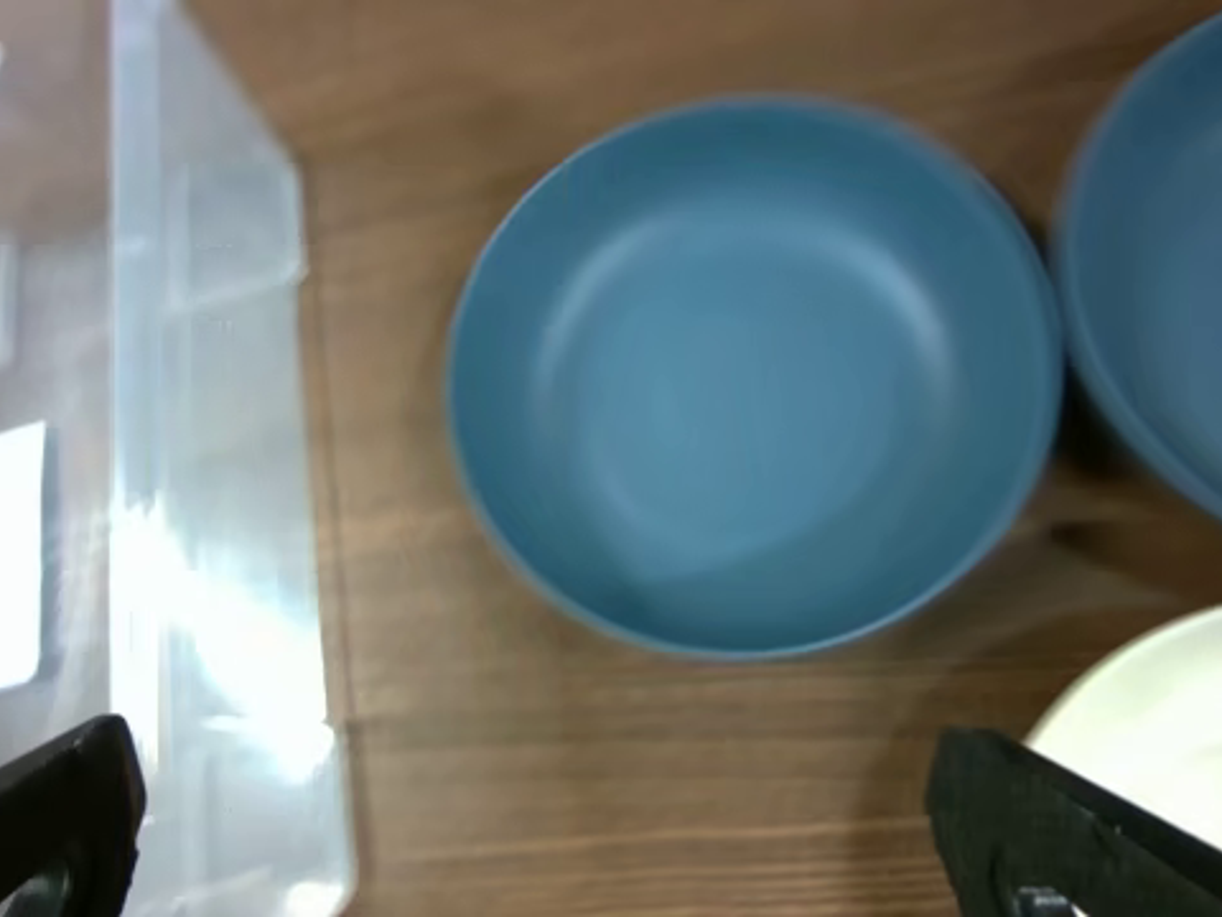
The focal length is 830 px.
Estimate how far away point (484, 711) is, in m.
0.314
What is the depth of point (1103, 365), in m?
0.259
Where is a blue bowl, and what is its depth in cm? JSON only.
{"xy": [757, 332], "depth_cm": 32.5}
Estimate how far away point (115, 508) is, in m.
0.227
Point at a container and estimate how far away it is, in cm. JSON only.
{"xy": [34, 510], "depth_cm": 38.9}
